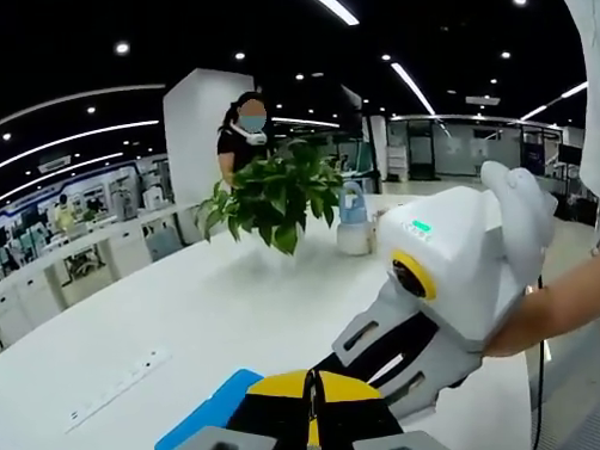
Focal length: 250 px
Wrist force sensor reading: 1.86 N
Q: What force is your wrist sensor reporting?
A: 1.86 N
Q: How far away does the potted plant near (271,196) sit from the point where this was shot? Answer in m. Leave out the unit.
A: 0.57
Q: Need depth of the point at (448,165) from the camera. Answer in m. Leave out the unit.
A: 5.07
Q: Does the point at (189,141) appear deeper in the image than the point at (238,289)?
A: Yes.
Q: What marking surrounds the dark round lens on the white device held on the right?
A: A yellow ring
Q: What's the distance to the point at (430,318) from the camera position? Answer in m. Leave out the unit.
A: 0.12
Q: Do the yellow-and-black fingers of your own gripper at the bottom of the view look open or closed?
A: Closed
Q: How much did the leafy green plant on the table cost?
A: I can't tell the plant's price from a photo.
